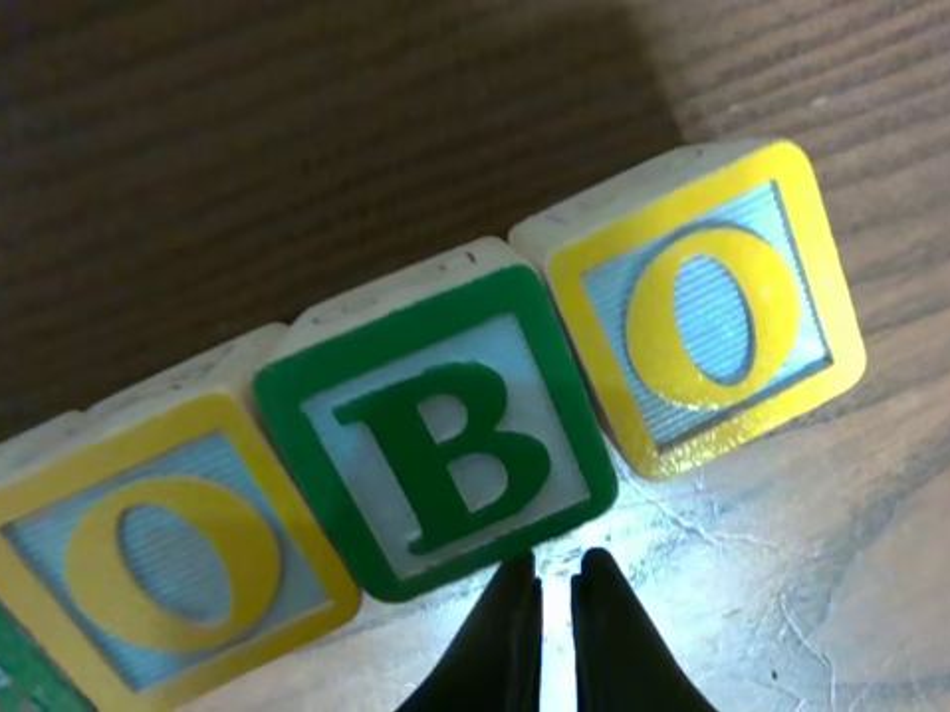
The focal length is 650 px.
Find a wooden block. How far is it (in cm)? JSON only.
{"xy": [687, 254], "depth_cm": 6.6}
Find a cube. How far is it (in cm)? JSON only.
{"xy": [143, 544], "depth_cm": 6.3}
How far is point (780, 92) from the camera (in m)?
0.094
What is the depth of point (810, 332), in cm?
7.2
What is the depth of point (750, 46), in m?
0.091
